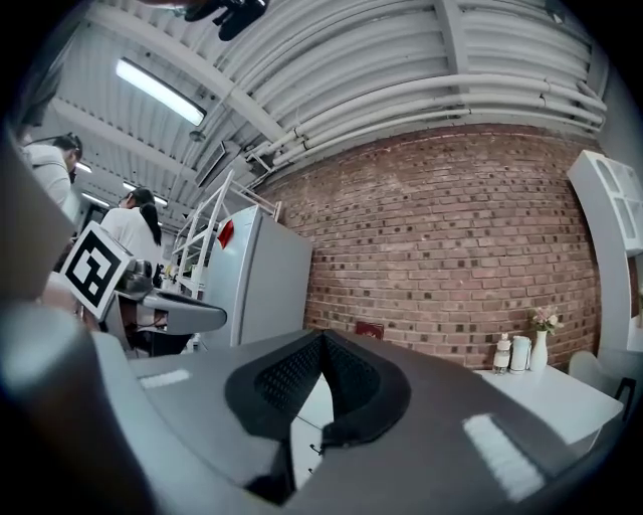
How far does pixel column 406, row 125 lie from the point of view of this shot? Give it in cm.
I'd estimate 101.0 cm.
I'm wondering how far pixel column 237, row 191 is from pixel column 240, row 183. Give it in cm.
113.5 cm
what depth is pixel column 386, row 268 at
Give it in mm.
About 897 mm.
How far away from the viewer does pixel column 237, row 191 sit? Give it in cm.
120.1 cm or so.
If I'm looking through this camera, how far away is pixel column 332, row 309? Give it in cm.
101.4 cm.
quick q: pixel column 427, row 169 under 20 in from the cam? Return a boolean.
false
